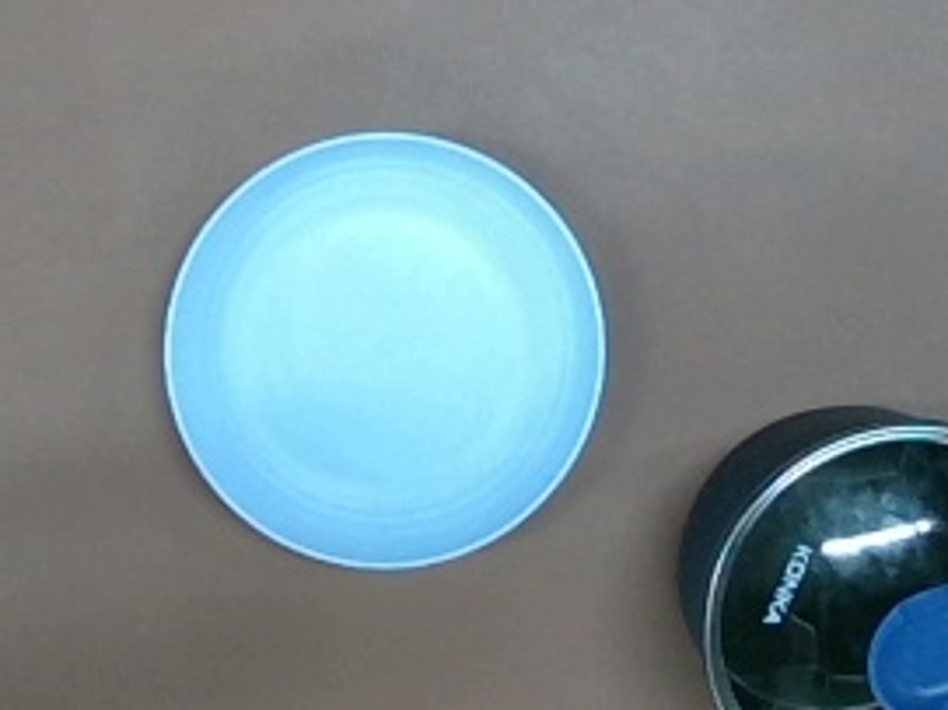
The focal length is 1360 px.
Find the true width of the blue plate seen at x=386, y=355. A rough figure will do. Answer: Roughly 20 cm.
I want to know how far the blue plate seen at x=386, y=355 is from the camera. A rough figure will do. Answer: The camera is 63 cm from the blue plate seen at x=386, y=355.
